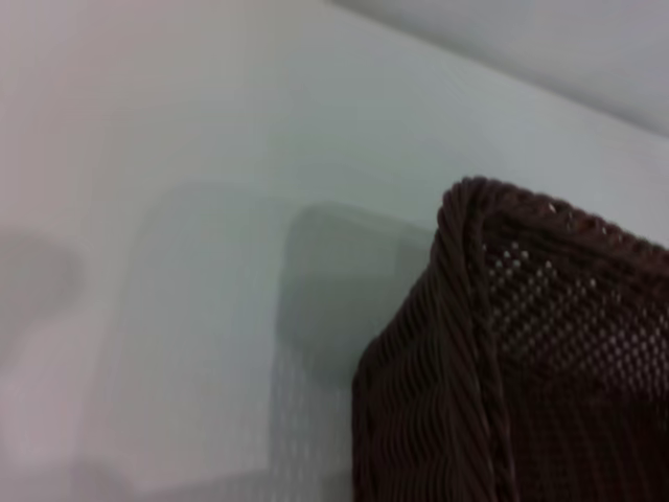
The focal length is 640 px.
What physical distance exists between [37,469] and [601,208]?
436 millimetres

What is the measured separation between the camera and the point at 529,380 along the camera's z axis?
1.117 feet

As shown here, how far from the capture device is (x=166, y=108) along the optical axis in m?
0.325

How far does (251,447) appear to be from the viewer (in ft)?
0.899

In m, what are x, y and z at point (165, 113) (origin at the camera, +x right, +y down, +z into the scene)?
(-0.082, -0.071, 0.323)

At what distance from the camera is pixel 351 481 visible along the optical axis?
0.289m

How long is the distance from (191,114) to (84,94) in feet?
0.173

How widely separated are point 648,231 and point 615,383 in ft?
0.722

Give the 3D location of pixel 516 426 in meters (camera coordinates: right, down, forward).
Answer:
(0.096, 0.087, 0.325)

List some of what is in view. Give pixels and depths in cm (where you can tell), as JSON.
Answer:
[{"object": "white table", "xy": [158, 157], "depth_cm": 31.0}, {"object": "basket", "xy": [501, 378]}]

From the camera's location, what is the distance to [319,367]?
30.8cm

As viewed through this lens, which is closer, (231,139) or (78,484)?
(78,484)

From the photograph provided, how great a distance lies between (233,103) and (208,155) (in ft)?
0.135

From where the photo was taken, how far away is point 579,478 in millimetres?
330

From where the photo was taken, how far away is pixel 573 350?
1.130ft

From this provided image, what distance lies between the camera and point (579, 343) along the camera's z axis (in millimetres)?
343

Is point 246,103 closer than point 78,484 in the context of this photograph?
No
